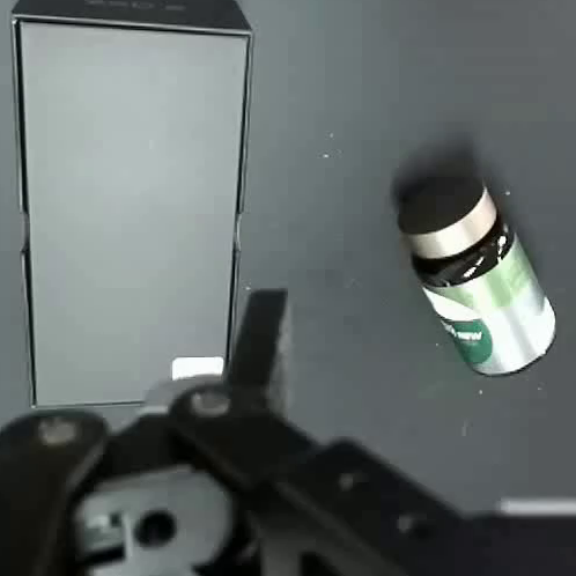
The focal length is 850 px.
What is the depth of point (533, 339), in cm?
52.2
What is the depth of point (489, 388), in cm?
60.3
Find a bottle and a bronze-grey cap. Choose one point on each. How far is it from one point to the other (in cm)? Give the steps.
Bottle: at (482, 290), depth: about 49.4 cm
Bronze-grey cap: at (447, 209), depth: about 48.9 cm
Offset in the image plane: about 5.2 cm
Depth offset = 49.4 - 48.9 = 0.5 cm
Distance = sqrt(offset in the image plane^2 + depth offset^2) = sqrt(5.2^2 + 0.5^2) = 5.2 cm
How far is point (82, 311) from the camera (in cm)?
41.2
